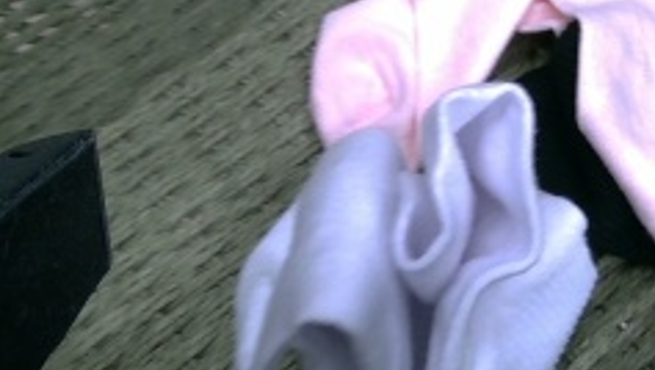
Query: Depth to the surface at (81, 357), please. [m] Roughly is fine. Digits only.
Result: 0.22
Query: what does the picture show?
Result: a slightly blurry close-up of a pale lavender-grey piece of fabric that looks like a sock, with pink fabric and something black behind it on a woven greenish-brown surface.
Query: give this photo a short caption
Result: soft pale and pink sock-like clothing lying on a woven surface.
Query: Please tell me the depth of the white sock at (435, 288) as seen from the camera. [m] Roughly is fine. Digits only.
Result: 0.15
Query: Could you estimate how far the surface at (23, 189) is from the camera, in m? Roughly is fine. Digits only.
Result: 0.07
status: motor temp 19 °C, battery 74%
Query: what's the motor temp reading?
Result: 19 °C
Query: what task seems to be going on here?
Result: it looks like a gripper is handling or sorting small clothing items, probably socks.
Query: depth of the pink socks at (628, 51)
[m] Roughly is fine. Digits only.
Result: 0.20
